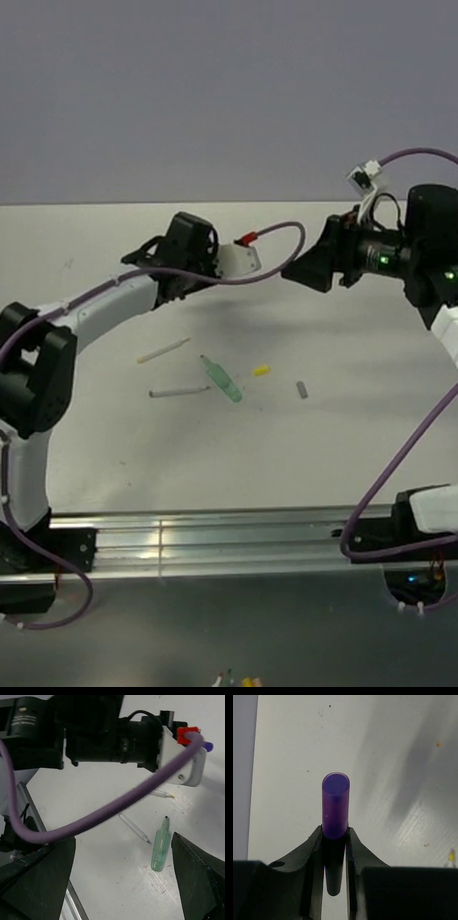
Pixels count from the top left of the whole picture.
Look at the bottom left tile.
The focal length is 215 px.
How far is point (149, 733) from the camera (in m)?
0.277
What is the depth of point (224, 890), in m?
0.065
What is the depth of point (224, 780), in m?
0.428
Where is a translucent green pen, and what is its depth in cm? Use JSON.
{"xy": [160, 846], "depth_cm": 43.9}
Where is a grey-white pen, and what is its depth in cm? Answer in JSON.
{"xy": [134, 827], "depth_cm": 49.7}
